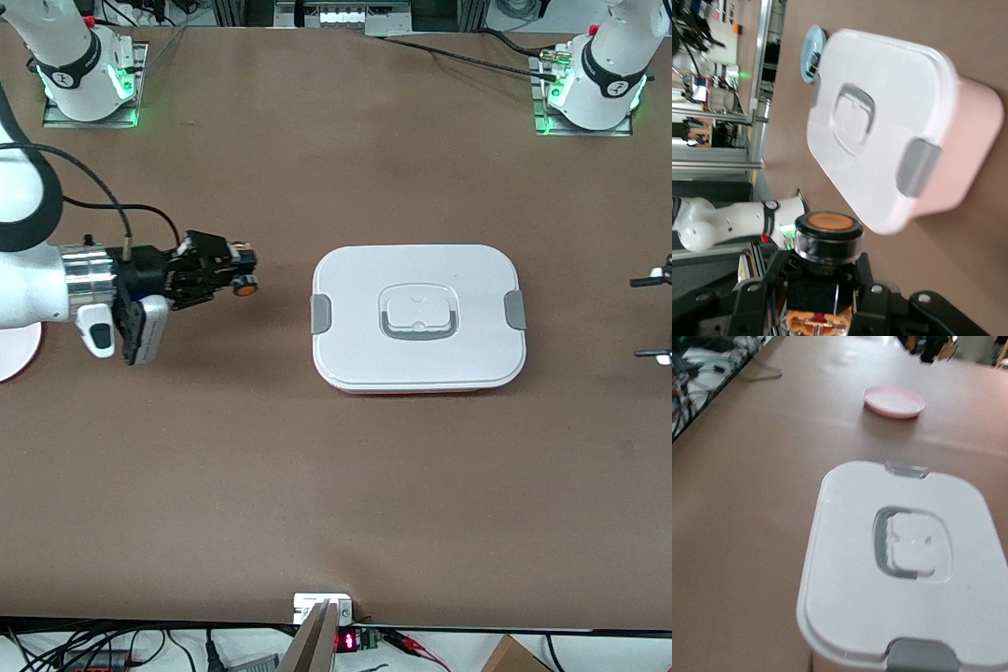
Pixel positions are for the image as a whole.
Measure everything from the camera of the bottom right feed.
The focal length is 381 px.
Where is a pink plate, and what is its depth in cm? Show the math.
Pixel: (893, 401)
Edges: (862, 397), (924, 406)
Size in the image = √((924 − 862)² + (406 − 397)²) = 63 px
Real size ≈ 18.0 cm
Distance = focal length × real size / size in the image = 381 × 18.0 / 63 = 108.9 cm
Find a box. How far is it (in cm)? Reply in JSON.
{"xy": [848, 593], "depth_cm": 38.1}
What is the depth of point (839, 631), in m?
0.35
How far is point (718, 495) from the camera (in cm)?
68.8
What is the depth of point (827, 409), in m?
1.02
